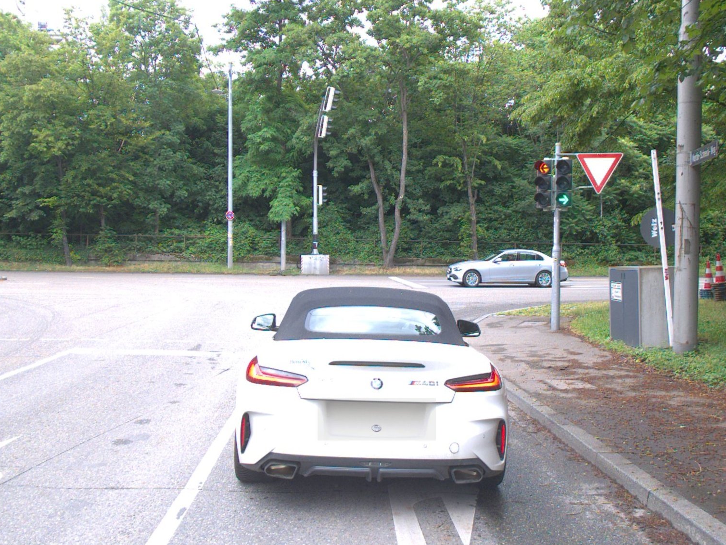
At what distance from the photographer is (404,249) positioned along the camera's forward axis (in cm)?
4717

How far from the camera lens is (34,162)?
1525 inches

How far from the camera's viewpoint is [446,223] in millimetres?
41573

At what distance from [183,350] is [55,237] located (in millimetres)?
29500

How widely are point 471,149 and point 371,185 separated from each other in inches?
213

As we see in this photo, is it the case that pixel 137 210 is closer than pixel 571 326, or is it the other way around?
pixel 571 326

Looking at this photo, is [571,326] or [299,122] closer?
[571,326]

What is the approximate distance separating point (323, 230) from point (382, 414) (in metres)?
36.6

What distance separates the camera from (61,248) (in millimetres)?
38847

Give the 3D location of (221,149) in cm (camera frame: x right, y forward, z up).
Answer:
(-821, 4479, 681)

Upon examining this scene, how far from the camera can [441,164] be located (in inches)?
1538

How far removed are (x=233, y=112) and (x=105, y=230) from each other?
10215mm

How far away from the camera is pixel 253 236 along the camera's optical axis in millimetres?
40848

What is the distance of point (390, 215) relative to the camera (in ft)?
138

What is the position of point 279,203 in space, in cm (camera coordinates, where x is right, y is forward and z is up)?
(-426, 3964, 336)

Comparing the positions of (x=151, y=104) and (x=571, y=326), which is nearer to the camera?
(x=571, y=326)

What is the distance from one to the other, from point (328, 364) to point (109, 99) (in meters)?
36.1

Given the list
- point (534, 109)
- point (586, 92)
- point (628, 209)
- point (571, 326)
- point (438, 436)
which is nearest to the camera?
point (438, 436)

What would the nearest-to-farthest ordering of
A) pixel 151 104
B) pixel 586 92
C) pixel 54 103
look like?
1. pixel 586 92
2. pixel 54 103
3. pixel 151 104

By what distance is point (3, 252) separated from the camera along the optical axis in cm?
3978

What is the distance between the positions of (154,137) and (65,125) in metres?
4.68

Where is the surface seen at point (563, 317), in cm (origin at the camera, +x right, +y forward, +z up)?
(443, 1724, -96)

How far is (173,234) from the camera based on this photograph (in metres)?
41.4
